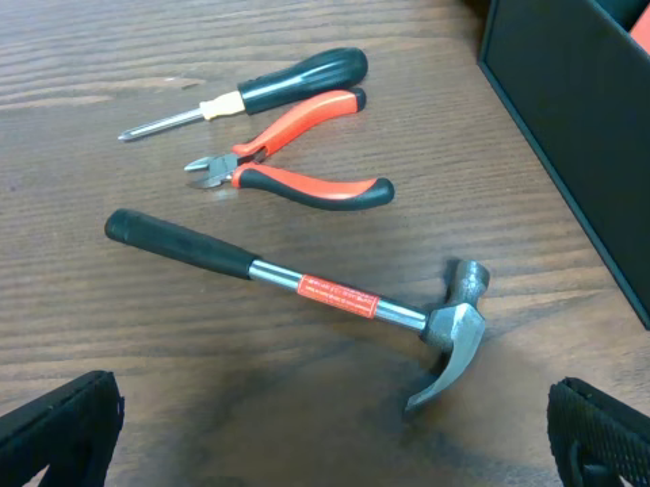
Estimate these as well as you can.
Which would the camera see as farther away: point 501,192 or point 364,356?
=> Point 501,192
Which would the camera see as farther away: point 327,403 or point 519,194?
=> Point 519,194
Which would the camera see as farther away: point 565,46 or point 117,233?
=> Point 117,233
Where along the depth axis is point 576,455, counting from the camera? A rough figure will do.
=> 84 millimeters
Based on this photo, what's the distance between point 576,455 and point 327,403? A rough figure will do.
=> 106 millimeters
